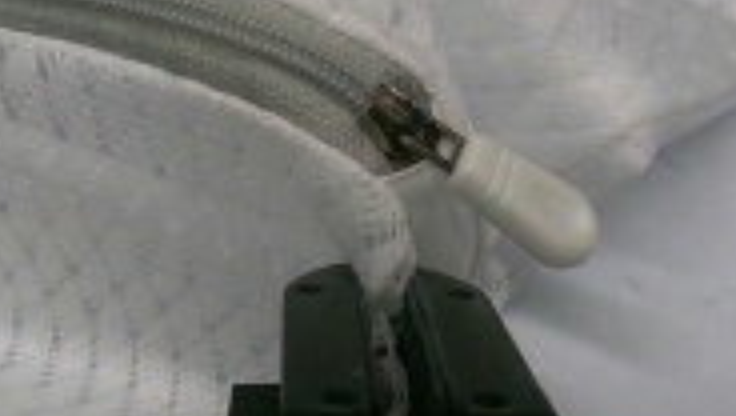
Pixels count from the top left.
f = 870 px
Operator: Hey, which is nearer the camera, pixel (226, 274) or pixel (554, 122)?
Robot: pixel (226, 274)
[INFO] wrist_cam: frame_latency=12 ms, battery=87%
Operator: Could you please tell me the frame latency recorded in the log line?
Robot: The recorded frame latency is 12 ms.
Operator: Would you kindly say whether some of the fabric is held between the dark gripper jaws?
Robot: Yes, a fold of the fabric is pinched between the two jaws.
Operator: Between the zipper slider at (414, 130) and pixel (718, 290), how far is it? [centimetres] Just the number.
Robot: 6.9
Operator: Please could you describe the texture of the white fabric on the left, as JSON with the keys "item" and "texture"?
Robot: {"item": "white fabric", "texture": "mesh-like knit with rows of small holes"}
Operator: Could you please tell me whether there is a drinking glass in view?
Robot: No, there isn't.
